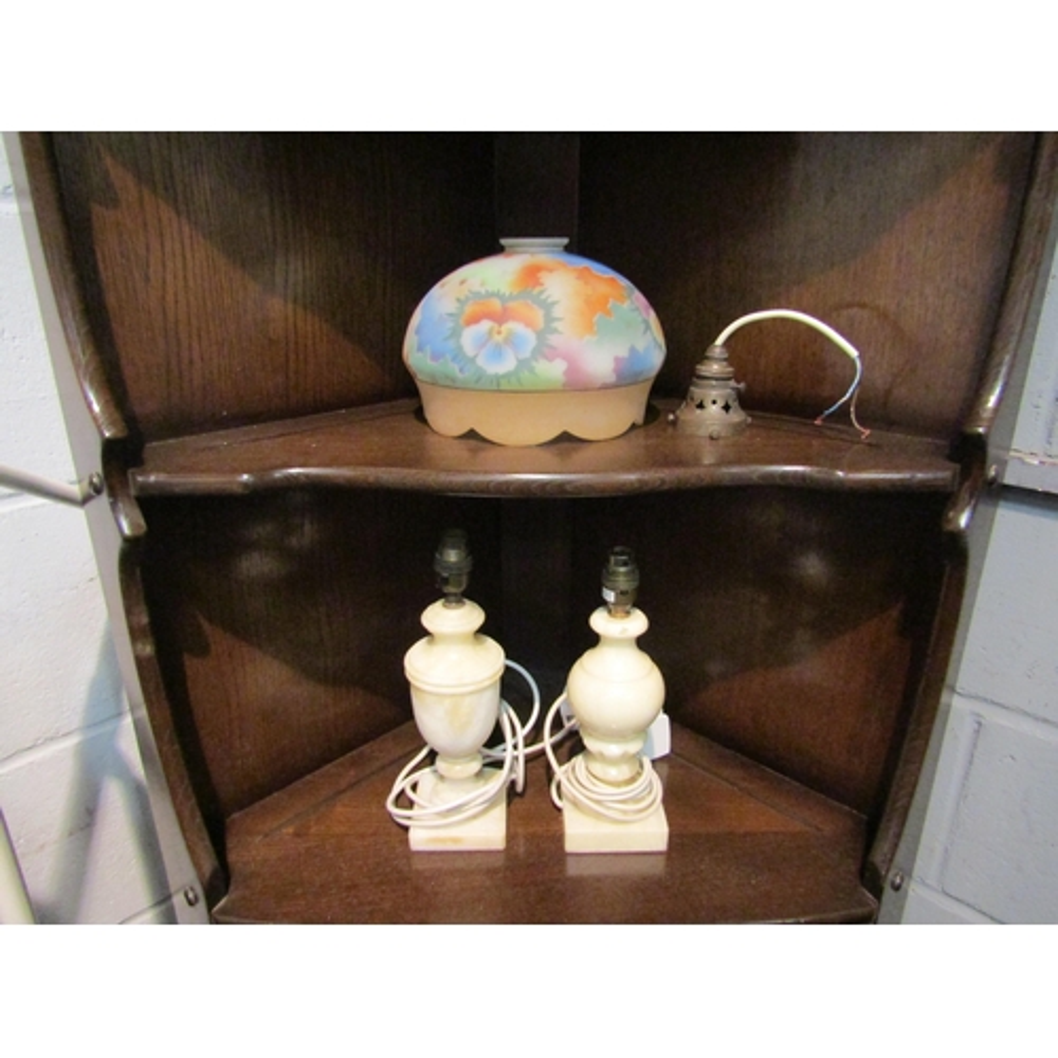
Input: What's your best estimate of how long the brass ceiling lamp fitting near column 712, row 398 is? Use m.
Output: 0.086
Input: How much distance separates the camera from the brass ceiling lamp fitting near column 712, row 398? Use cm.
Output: 103.2
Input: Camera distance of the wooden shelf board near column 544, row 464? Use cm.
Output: 94.3
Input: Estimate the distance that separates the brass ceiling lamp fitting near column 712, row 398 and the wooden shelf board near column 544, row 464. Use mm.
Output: 193
